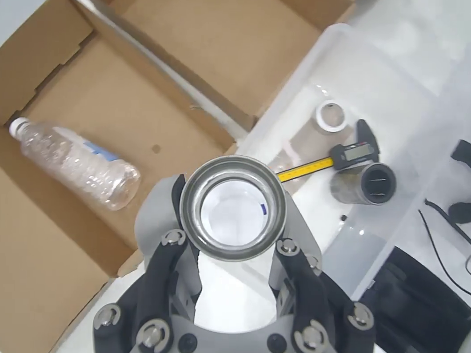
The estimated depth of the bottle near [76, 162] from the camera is 25.3 centimetres.
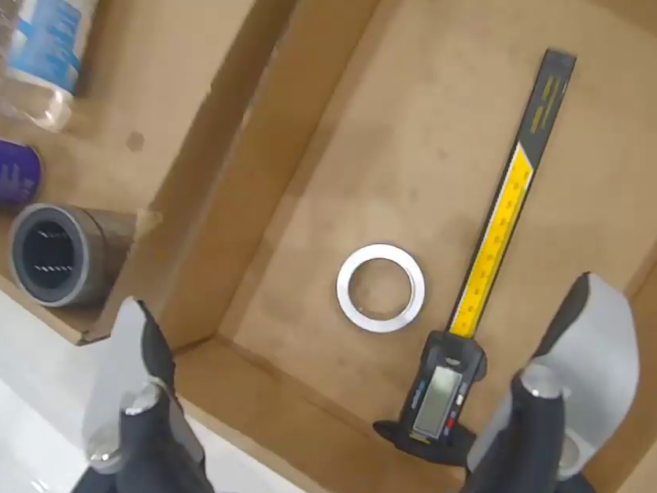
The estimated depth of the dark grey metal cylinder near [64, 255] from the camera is 19.4 centimetres.
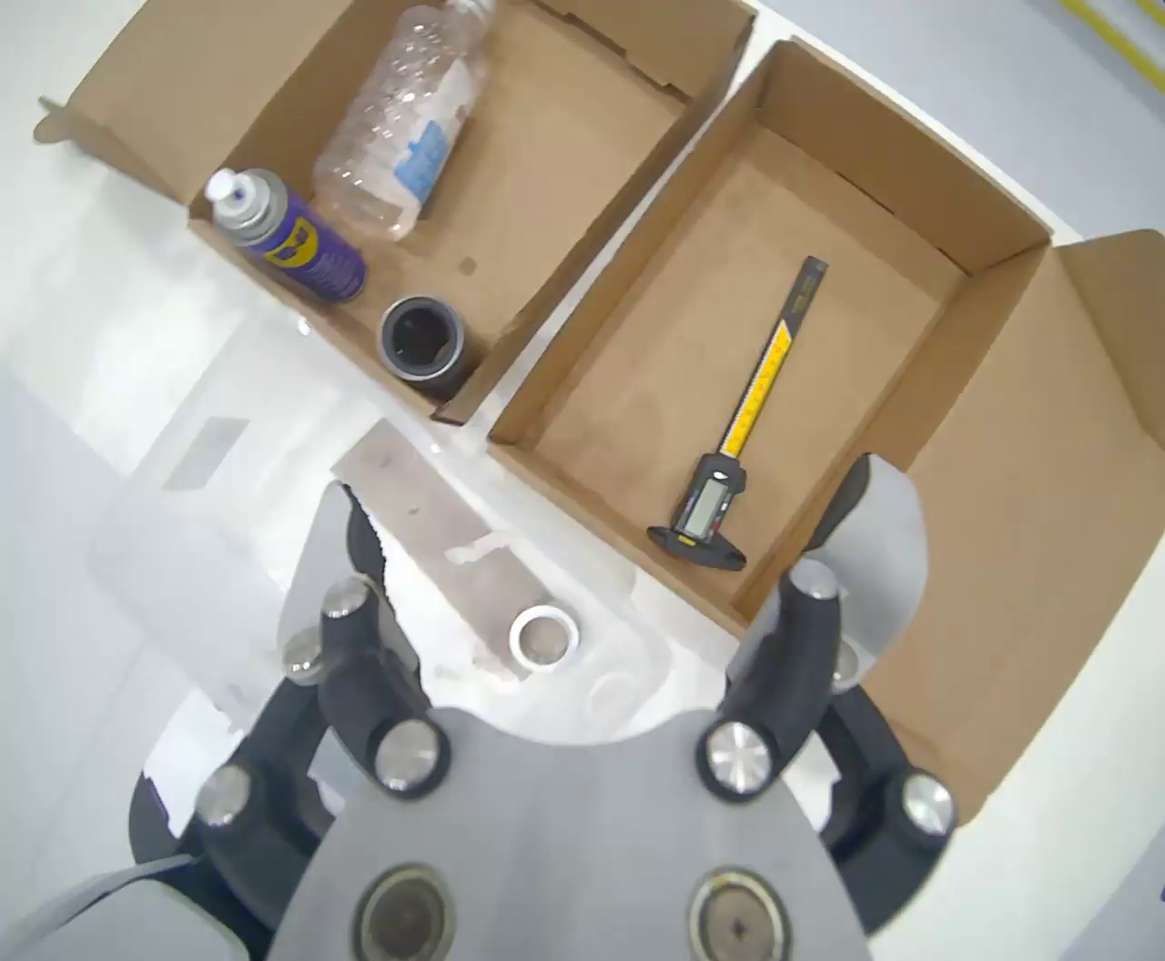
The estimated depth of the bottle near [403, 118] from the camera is 26.1 centimetres.
